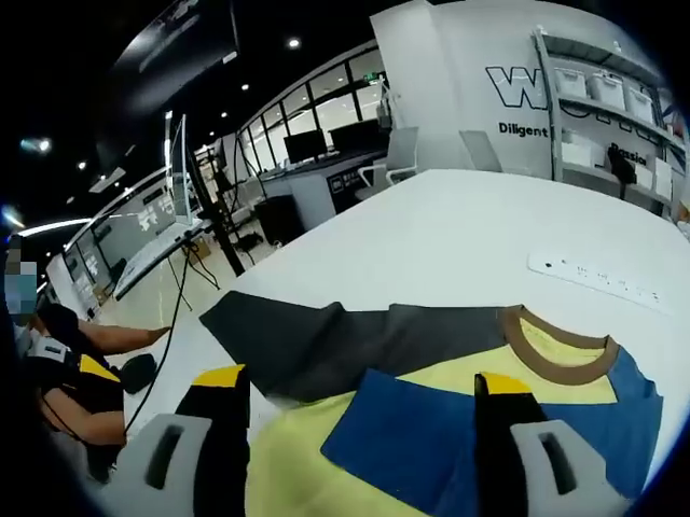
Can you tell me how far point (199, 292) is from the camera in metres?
2.105

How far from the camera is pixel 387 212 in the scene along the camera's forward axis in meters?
0.509

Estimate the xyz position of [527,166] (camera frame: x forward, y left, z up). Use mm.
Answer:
(1629, -1704, 1040)

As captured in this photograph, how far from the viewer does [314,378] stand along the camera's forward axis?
0.166 metres

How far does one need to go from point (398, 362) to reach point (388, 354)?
0.44 inches

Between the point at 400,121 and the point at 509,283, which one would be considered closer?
the point at 509,283

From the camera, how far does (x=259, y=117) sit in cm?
435.9

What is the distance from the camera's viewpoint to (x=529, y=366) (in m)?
0.141

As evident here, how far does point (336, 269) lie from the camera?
0.350 meters

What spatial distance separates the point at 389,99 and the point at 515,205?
6.964ft

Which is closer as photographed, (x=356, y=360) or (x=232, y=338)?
(x=356, y=360)

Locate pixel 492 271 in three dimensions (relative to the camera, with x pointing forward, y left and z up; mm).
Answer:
(259, -175, -3)

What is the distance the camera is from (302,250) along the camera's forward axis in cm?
44.1

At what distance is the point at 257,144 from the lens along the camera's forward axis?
16.355 feet

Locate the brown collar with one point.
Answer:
(556, 350)

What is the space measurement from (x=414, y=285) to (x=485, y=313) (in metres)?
0.097

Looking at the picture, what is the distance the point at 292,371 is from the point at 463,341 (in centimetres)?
16.6

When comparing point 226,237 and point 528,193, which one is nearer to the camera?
point 528,193
